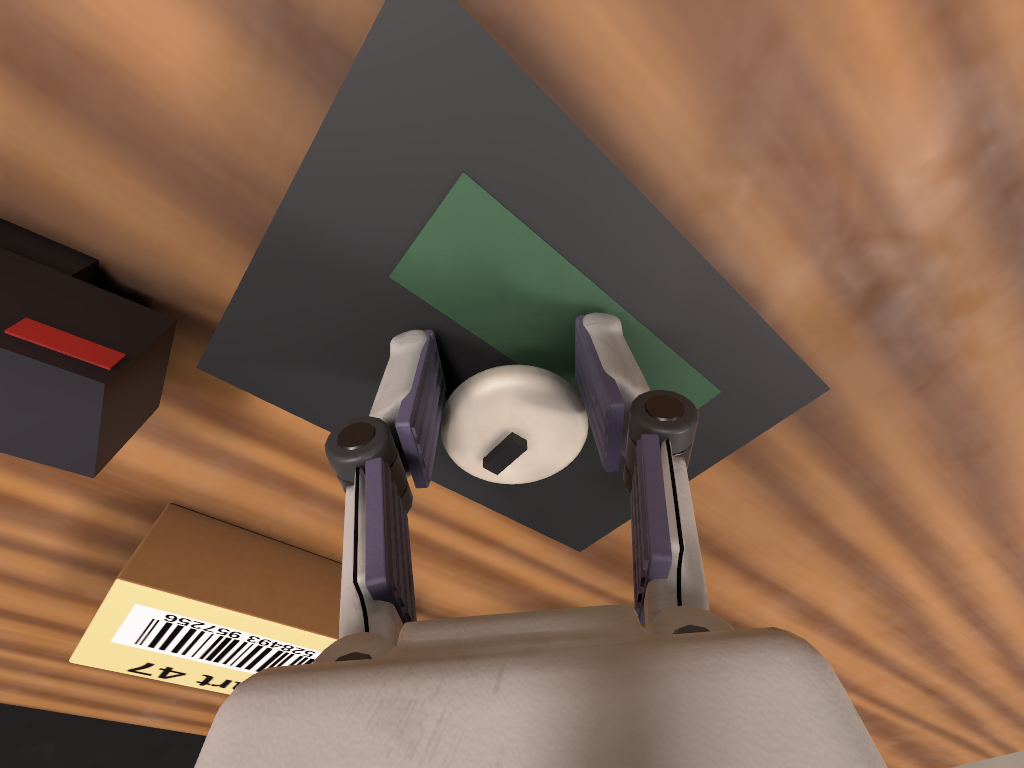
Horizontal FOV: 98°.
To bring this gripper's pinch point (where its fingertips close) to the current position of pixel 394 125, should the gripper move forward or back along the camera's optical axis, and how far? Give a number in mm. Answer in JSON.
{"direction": "back", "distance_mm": 28}

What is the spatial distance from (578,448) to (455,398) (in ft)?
0.144

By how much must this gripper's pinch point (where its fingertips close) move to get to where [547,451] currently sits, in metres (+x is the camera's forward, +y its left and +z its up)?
(0.010, -0.012, -0.024)

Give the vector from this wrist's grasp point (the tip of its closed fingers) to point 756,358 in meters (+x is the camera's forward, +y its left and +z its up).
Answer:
(0.018, -0.085, 0.007)

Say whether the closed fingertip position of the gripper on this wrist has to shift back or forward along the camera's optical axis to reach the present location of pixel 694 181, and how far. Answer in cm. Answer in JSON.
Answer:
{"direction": "forward", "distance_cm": 3.5}

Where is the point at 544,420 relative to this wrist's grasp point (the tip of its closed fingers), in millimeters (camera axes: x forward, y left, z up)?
(2, -11, -13)

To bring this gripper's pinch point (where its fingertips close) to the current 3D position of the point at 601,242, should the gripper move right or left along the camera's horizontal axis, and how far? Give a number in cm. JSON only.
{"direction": "right", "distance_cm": 2.6}

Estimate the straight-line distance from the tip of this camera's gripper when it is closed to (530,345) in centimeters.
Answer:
1.7

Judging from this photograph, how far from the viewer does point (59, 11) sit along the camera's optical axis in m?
0.134

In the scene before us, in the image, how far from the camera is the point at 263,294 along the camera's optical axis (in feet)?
0.436

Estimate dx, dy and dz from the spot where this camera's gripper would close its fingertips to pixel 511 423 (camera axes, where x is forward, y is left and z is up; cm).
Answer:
(0.2, -0.1, -1.4)

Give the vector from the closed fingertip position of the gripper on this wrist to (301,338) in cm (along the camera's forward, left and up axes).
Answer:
(0.6, 6.6, 1.3)

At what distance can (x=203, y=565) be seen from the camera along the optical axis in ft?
0.846

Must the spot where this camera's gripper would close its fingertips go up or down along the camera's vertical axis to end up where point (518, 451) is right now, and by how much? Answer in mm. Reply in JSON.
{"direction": "down", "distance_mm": 23}

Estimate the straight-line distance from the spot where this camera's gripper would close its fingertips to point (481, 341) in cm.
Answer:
1.8

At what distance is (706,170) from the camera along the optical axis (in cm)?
16.9

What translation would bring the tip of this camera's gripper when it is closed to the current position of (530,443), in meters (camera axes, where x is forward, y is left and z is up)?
(0.008, -0.007, -0.021)

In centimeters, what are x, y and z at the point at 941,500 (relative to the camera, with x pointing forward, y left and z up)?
(30.1, -28.8, -7.8)

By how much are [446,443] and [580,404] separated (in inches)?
1.75

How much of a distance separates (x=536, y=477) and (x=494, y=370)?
4.4 cm
